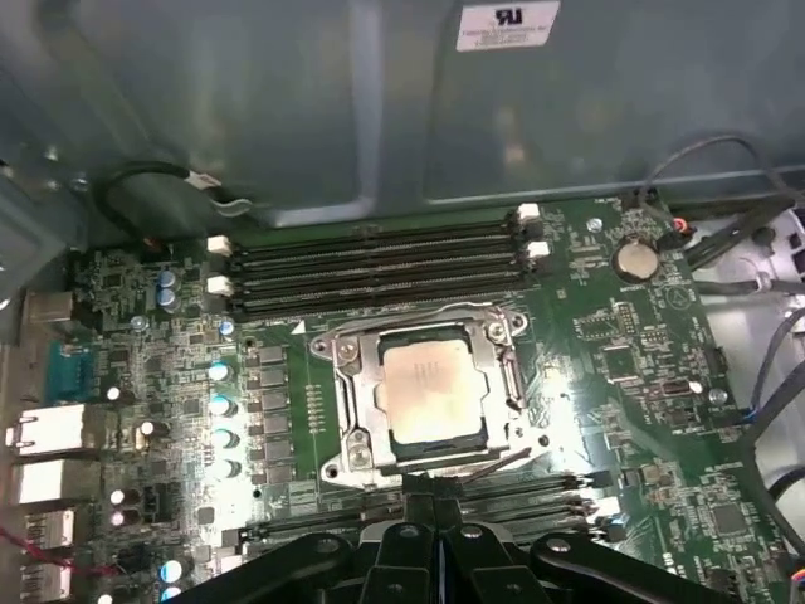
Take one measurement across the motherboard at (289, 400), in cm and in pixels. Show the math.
Real size ≈ 31.2 cm
Opposite edges: (26, 401), (732, 400)
Size in the image = √((732 − 26)² + (401 − 400)²) = 706 px
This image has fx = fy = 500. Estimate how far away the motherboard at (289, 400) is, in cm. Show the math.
Depth = focal length × real size ÷ size in the image = 500 × 31.2 ÷ 706 = 22.1 cm
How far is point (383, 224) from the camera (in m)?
0.256
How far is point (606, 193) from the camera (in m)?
0.266
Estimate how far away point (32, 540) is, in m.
0.188
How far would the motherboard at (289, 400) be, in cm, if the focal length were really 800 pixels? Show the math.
Depth = focal length × real size ÷ size in the image = 800 × 31.2 ÷ 706 = 35.4 cm
